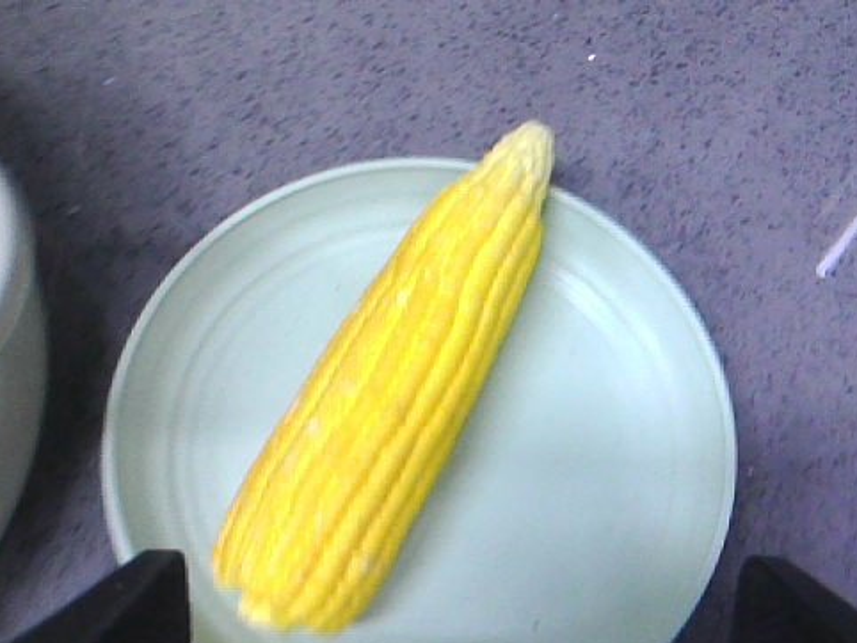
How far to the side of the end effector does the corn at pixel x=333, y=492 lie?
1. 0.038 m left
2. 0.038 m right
1.

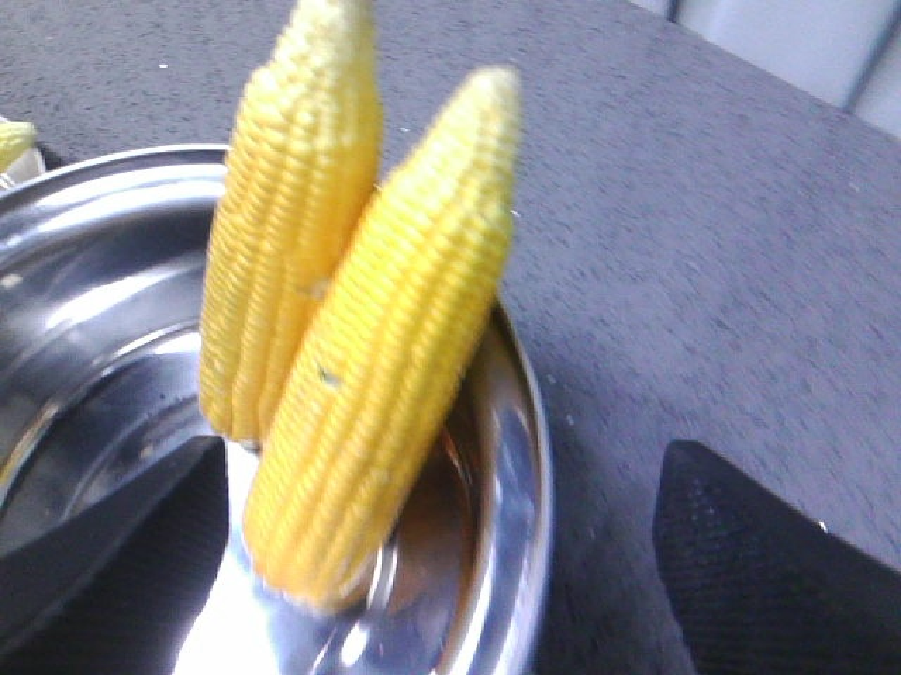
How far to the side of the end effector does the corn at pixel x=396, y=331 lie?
0.014 m left

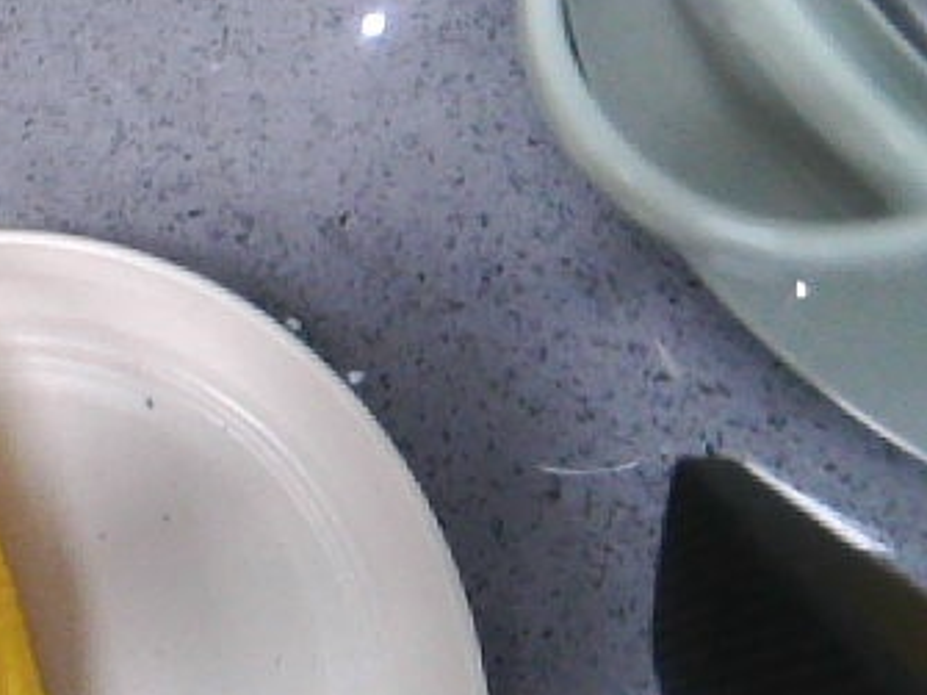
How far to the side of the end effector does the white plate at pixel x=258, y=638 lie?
0.003 m left

